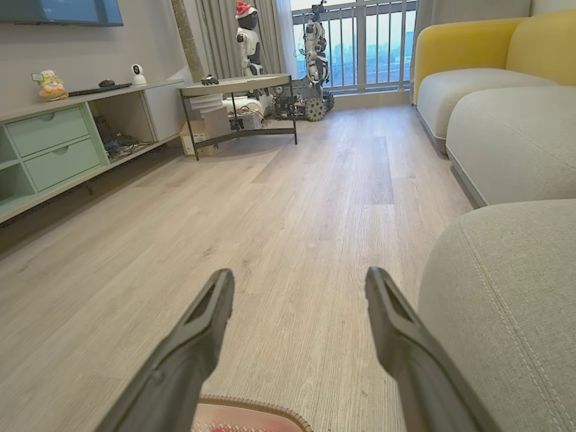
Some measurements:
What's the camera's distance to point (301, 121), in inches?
It's 127.0 in away.

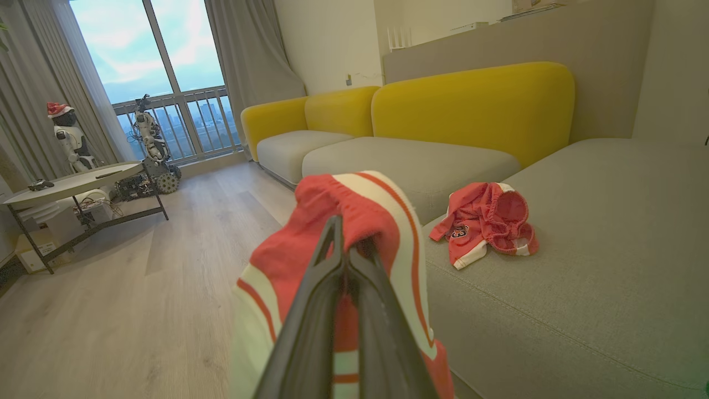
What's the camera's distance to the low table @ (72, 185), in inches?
It's 59.9 in away.

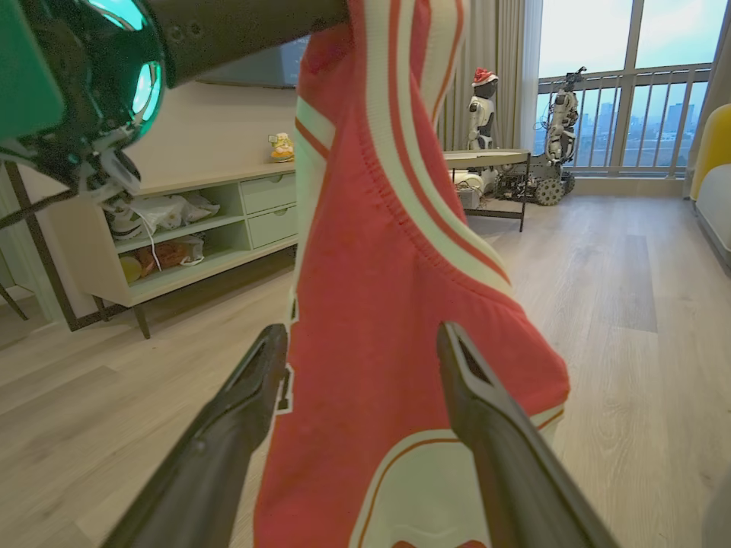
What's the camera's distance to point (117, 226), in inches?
It's 53.2 in away.

